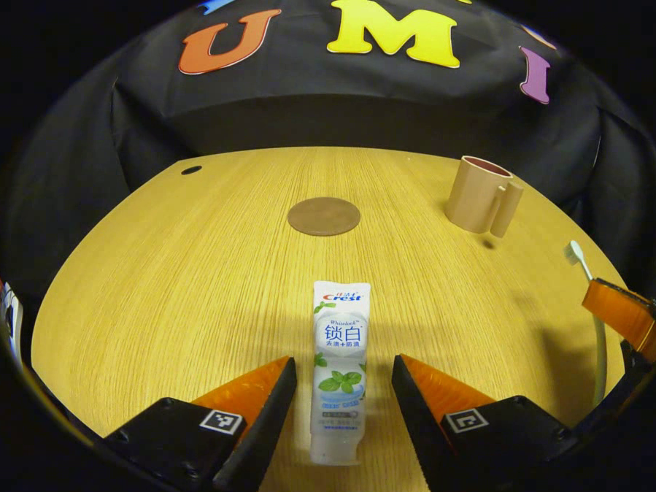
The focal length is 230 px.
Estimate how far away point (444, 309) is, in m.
0.192
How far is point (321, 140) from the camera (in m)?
0.524
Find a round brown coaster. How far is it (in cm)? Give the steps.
Location: (322, 216)
Edge pixels: (287, 216), (360, 216)
Size in pixels = 360 - 287 = 73 px
Real size ≈ 9.4 cm
Distance = focal length * real size / size in pixels = 230 * 9.4 / 73 = 29.6 cm
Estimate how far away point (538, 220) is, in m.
0.362
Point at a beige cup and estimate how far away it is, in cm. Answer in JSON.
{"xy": [484, 192], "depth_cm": 23.7}
